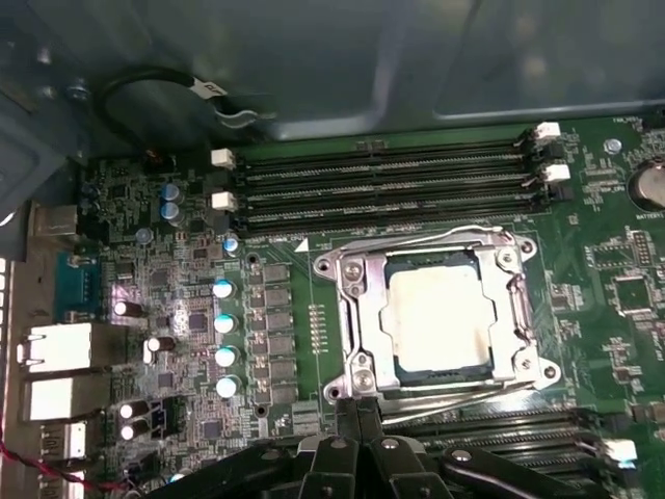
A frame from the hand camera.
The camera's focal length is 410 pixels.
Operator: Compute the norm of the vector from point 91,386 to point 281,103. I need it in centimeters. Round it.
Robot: My estimate is 14 centimetres.
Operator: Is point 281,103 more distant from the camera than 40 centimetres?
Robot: No
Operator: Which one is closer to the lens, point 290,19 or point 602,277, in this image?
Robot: It looks like point 290,19 is nearer.
